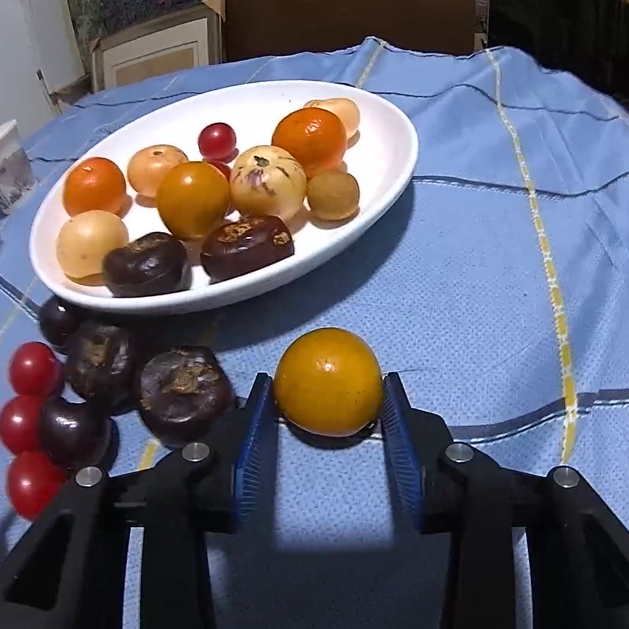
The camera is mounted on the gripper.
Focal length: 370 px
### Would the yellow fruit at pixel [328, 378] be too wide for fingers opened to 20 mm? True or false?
True.

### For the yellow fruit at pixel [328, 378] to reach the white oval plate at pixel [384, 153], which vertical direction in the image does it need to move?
Up.

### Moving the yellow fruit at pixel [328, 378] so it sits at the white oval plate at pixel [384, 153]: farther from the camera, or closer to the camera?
Farther.

